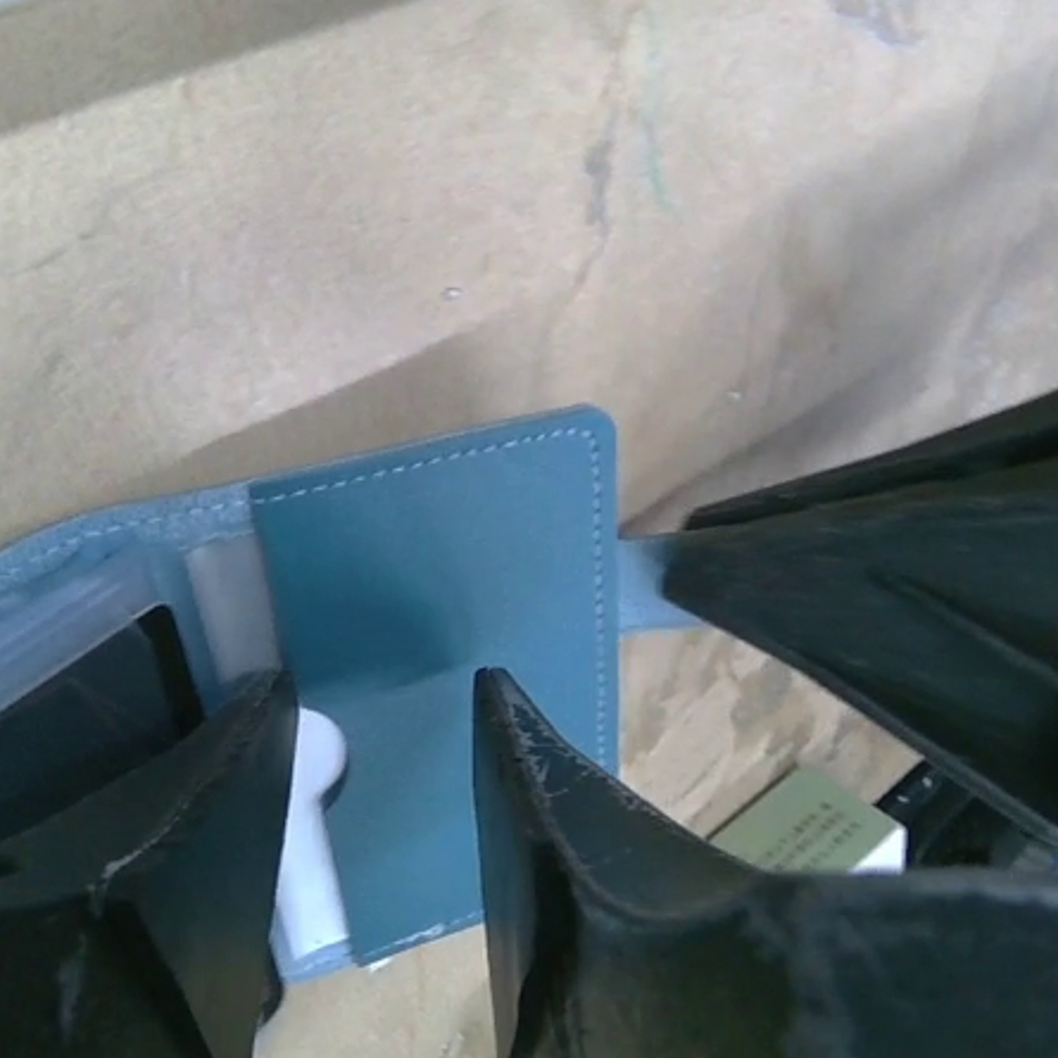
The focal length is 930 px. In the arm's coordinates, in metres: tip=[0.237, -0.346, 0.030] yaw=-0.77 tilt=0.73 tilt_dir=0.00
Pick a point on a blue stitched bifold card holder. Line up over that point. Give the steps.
Blue stitched bifold card holder: at (429, 562)
Going straight down, the gripper lands at: (365, 675)
Gap right in the picture: about 0.009 m
Gap up in the picture: about 0.019 m
Picture right, in the arm's axes = (cos(yaw), sin(yaw)) = (cos(-0.77), sin(-0.77)) = (0.718, -0.696)
Picture up, in the arm's axes = (-sin(yaw), cos(yaw)) = (0.696, 0.718)
Move = gap right * picture right + gap up * picture up = 0.009 * (0.718, -0.696) + 0.019 * (0.696, 0.718) = (0.020, 0.007) m
Goal = tip + move = (0.237, -0.346) + (0.020, 0.007) = (0.257, -0.339) m
Distance to move = sqrt(0.020^2 + 0.007^2) = 0.021 m
Lined up before the move (within 0.02 m)? 0.021 >= 0.02, so no
